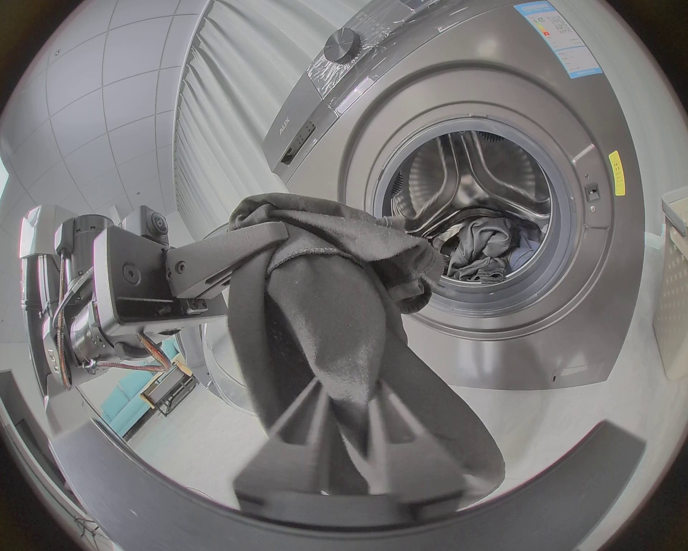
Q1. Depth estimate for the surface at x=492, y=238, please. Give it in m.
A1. The surface at x=492, y=238 sits about 0.326 meters away.

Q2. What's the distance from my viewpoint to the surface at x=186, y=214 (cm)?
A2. 282.6 centimeters.

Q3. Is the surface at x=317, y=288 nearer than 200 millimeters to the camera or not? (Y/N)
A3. Y

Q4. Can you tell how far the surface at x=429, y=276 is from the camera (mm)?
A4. Its depth is about 114 millimeters.

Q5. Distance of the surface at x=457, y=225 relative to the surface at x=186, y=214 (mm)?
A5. I'd say 4234 millimeters.

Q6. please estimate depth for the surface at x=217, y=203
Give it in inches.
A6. The depth is 68.5 inches.

